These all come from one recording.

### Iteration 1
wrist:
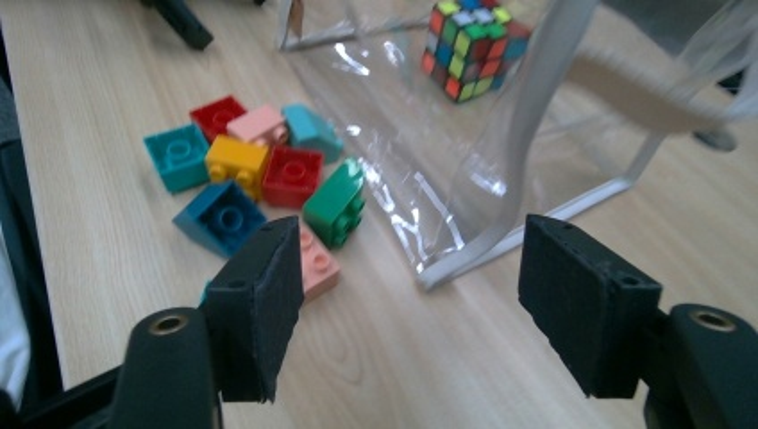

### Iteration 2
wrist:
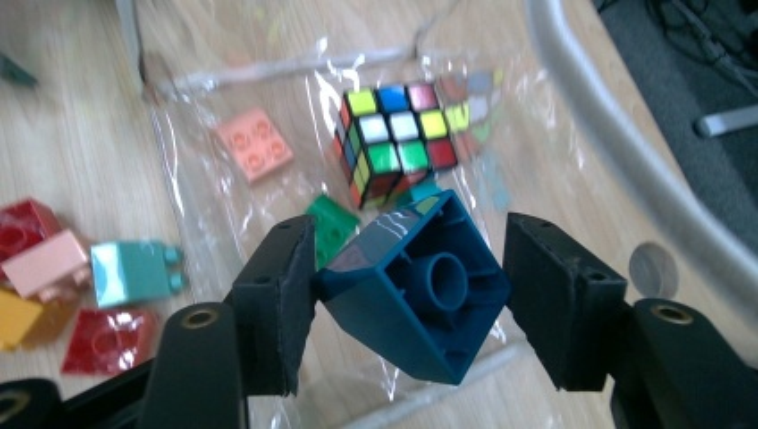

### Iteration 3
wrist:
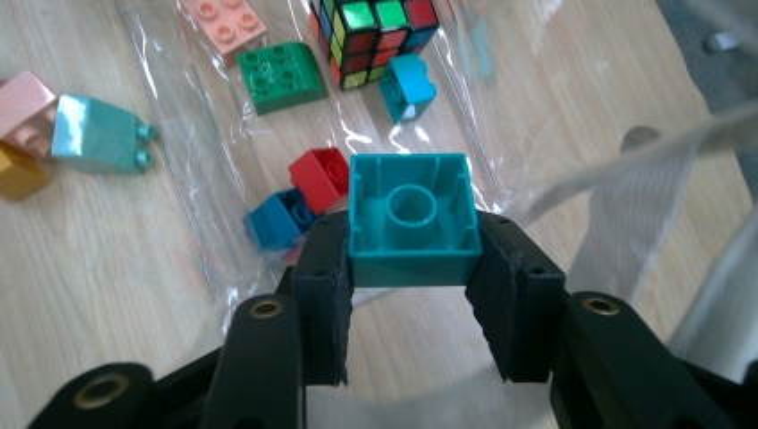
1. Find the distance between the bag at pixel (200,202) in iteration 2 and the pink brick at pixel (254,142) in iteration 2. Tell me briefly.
Roughly 51 millimeters in a straight line.
